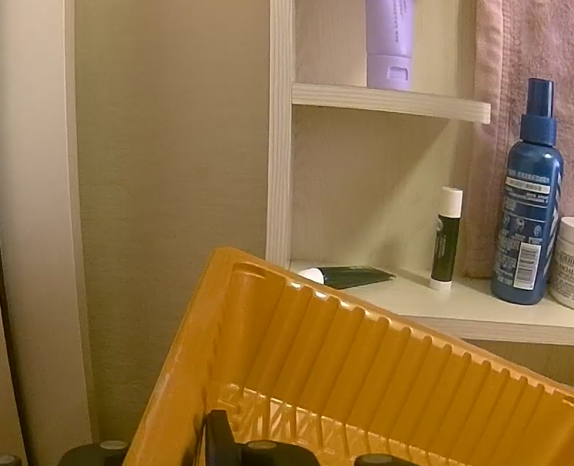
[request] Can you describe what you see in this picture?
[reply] An orange ribbed plastic container is in front of pale shelves holding tubes and bottles, with a pink towel hanging on the right.
[request] Work out how far the orange tray located at (403, 383) is from the camera's viewpoint. (in cm) No need to be exact.
[reply] 28 cm
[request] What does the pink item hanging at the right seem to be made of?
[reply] Soft fabric
[request] depth from camera for the small lip balm stick located at (446, 238)
(in cm) No need to be exact.
[reply] 35 cm
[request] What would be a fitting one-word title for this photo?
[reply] Toiletries
[request] Say the depth of the spot at pixel (573, 373). (in cm) No need to be exact.
[reply] 42 cm
[request] Check which of the spot at pixel (291, 327) and the blue spray bottle located at (527, 199) is farther from the camera.
[reply] the blue spray bottle located at (527, 199)
